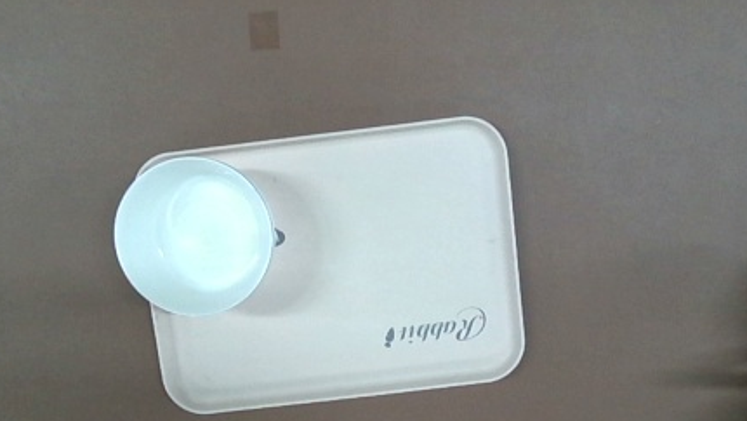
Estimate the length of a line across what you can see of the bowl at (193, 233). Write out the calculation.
Real size ~ 12.0 cm
Opposite edges: (158, 165), (229, 308)
Size in pixels = sqrt((229 - 158)**2 + (308 - 165)**2) = 160 px
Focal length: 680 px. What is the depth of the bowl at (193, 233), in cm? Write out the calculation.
Depth = focal length * real size / size in pixels = 680 * 12.0 / 160 = 51.0 cm
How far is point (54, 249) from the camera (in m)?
0.562
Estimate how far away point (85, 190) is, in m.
0.556
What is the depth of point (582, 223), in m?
0.557
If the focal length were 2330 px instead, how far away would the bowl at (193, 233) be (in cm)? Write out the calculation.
Depth = focal length * real size / size in pixels = 2330 * 12.0 / 160 = 174.8 cm
